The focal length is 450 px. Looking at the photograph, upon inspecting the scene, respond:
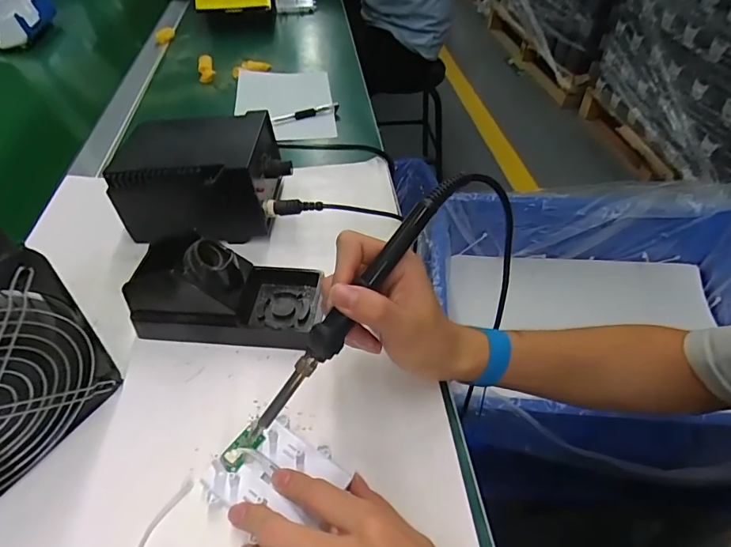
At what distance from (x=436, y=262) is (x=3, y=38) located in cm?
87.2

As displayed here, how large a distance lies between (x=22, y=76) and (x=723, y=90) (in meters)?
1.600

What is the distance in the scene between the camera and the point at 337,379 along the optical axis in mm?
347

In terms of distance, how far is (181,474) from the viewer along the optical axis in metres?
0.308

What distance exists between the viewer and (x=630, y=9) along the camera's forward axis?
138.9cm

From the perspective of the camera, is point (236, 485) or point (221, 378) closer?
point (236, 485)

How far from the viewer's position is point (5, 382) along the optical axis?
10.29 inches

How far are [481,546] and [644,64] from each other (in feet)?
5.303

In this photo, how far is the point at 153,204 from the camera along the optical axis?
430 millimetres

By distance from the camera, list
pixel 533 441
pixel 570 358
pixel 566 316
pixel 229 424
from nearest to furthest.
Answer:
1. pixel 229 424
2. pixel 570 358
3. pixel 533 441
4. pixel 566 316

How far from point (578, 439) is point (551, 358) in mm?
218

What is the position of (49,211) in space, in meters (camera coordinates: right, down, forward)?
(-0.359, -0.071, 0.515)

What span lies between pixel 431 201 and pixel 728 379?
281 mm

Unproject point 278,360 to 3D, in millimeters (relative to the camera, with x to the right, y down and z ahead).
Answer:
(-72, 71, 371)

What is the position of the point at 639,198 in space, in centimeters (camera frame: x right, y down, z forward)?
(44.4, -12.1, 73.5)

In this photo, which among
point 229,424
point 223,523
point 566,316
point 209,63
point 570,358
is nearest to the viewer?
point 223,523

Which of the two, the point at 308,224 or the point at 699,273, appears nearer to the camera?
the point at 308,224

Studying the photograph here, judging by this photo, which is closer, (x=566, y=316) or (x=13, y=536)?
(x=13, y=536)

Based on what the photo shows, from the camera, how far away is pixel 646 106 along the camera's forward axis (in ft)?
4.448

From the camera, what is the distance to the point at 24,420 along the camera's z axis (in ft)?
0.924

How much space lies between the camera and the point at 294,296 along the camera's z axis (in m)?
0.407

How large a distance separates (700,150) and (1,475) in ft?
5.116

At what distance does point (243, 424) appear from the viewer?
12.94 inches
